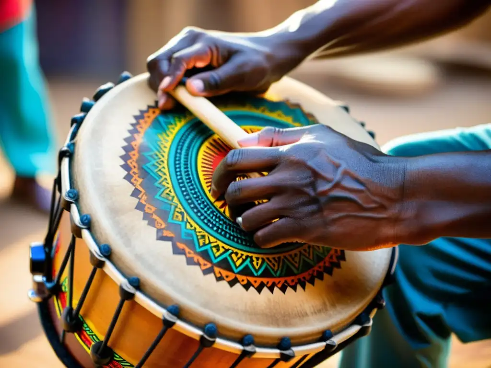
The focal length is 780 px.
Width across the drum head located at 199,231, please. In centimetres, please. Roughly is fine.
25

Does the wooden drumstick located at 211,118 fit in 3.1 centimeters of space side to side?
Yes.

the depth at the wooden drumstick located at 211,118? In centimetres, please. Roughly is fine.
62

